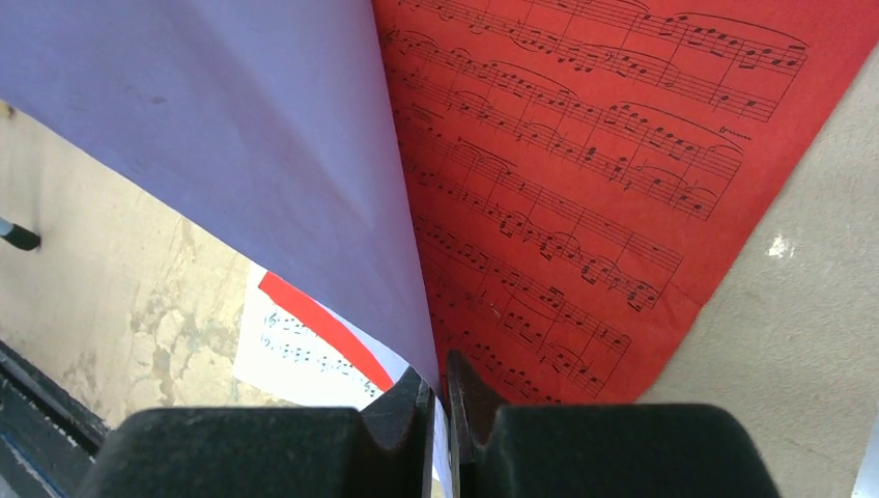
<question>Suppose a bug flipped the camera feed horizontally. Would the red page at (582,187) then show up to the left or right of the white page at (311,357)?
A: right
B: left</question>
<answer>B</answer>
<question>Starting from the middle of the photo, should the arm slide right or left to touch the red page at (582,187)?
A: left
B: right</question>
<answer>B</answer>
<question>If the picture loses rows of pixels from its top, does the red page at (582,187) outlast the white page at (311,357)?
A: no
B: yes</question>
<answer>A</answer>
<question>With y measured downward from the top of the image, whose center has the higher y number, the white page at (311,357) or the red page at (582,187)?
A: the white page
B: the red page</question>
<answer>A</answer>
